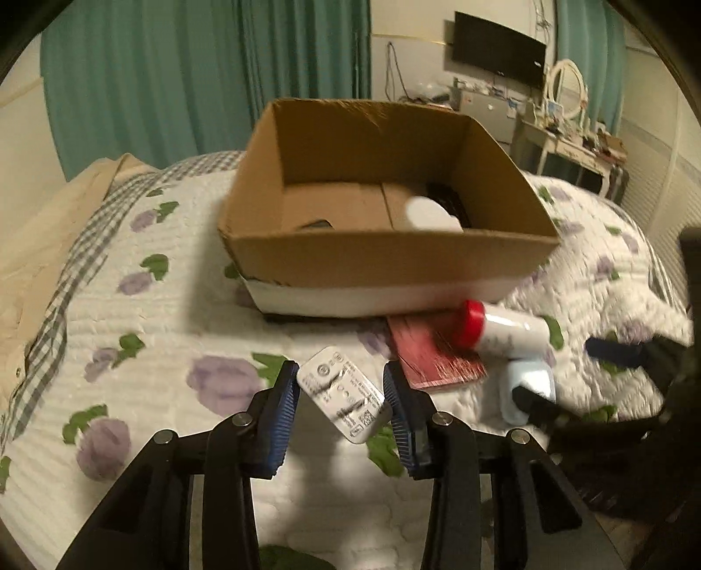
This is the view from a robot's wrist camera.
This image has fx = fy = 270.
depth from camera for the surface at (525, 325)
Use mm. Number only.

165

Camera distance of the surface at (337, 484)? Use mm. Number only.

124

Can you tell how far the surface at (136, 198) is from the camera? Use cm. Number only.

30.5

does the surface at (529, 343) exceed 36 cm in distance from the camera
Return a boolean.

false

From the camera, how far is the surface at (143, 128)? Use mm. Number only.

751

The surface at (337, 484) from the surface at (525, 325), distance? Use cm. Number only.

16.7

